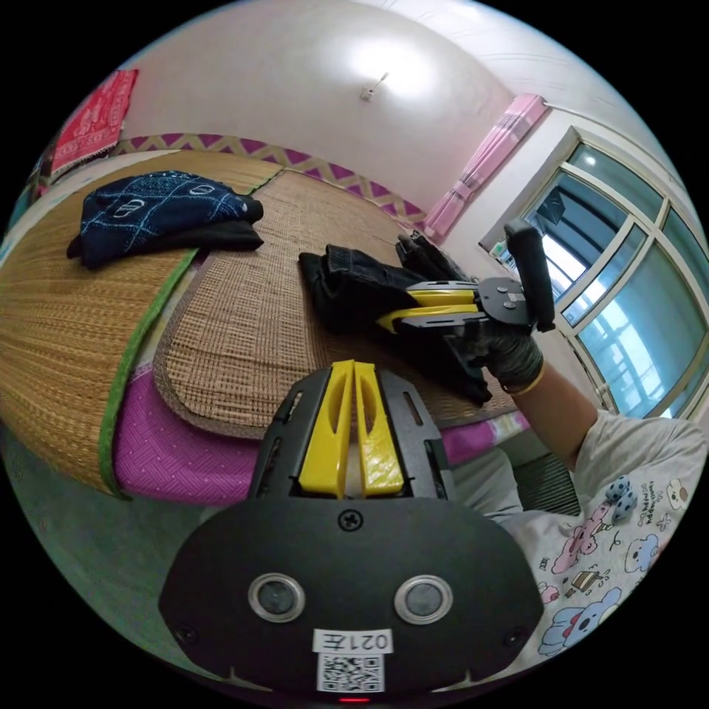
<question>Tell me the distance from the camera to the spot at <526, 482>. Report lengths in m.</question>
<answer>0.87 meters</answer>
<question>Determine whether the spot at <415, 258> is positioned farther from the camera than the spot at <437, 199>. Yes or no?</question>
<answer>no</answer>
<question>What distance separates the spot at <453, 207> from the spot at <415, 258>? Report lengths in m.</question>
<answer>1.56 meters</answer>
